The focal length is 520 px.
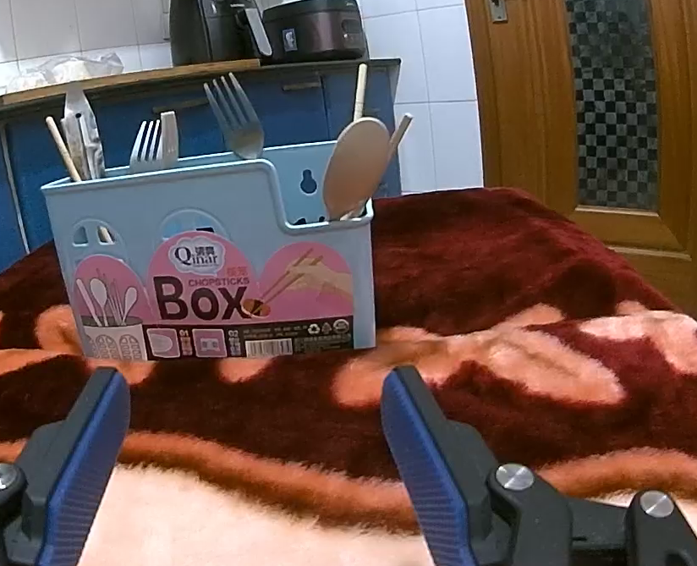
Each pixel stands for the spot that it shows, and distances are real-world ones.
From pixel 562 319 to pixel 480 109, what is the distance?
1.290m

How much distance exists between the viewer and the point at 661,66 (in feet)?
3.732

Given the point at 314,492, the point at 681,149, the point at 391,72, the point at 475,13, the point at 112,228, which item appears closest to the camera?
the point at 314,492

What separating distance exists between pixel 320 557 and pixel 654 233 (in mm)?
1493

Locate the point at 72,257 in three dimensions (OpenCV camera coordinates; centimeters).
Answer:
(-16.0, -1.3, 27.3)

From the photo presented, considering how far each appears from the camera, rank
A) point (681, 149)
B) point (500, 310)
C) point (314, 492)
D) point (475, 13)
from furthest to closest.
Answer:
point (475, 13) → point (681, 149) → point (500, 310) → point (314, 492)

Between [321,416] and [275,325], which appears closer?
[321,416]

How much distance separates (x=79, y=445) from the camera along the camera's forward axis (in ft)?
0.269

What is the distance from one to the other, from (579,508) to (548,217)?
15.53 inches

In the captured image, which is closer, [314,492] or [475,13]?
[314,492]

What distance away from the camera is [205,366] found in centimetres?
27.5

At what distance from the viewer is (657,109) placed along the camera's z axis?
3.906 ft

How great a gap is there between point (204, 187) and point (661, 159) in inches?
55.28

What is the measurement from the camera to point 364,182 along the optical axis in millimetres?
245

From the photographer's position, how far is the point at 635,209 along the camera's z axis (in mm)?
1333

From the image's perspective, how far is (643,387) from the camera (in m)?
0.212

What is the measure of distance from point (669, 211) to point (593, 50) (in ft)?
1.616

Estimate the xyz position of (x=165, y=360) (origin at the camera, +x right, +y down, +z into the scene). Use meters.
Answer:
(-0.103, 0.046, 0.282)

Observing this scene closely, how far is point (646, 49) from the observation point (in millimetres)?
1142

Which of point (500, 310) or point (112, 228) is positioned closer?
point (112, 228)

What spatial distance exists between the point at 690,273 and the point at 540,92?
27.00 inches

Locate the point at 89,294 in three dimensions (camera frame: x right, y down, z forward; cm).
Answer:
(-15.1, 0.9, 27.8)

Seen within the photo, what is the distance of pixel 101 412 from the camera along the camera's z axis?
9.4cm
